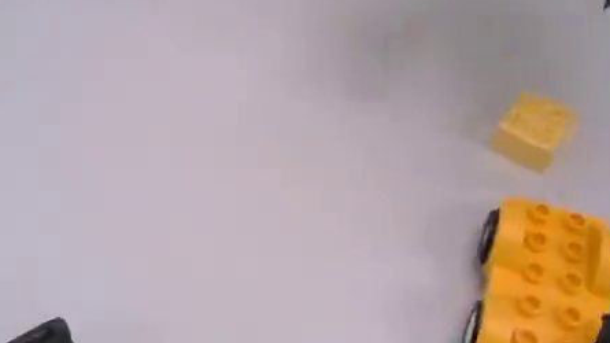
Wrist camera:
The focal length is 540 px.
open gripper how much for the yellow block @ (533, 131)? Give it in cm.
About 3.4 cm
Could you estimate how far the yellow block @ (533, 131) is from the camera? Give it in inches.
About 11.4 in
